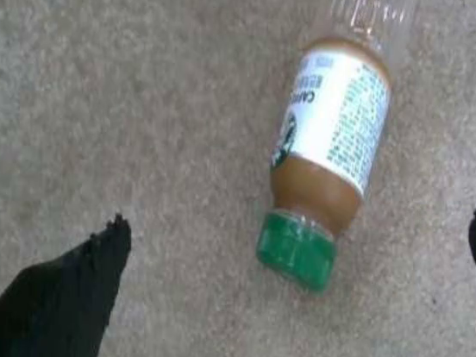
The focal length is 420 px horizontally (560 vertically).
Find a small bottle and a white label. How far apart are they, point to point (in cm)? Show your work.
Small bottle: at (341, 91), depth: about 21.1 cm
White label: at (335, 115), depth: about 20.9 cm
Difference across the image: about 1.0 cm
Depth difference = 21.1 - 20.9 = 0.2 cm
Total distance = sqrt(difference across the image^2 + depth difference^2) = sqrt(1.0^2 + 0.2^2) = 1.0 cm
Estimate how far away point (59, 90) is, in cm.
28.1
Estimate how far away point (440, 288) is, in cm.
24.1
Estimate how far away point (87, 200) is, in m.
0.267
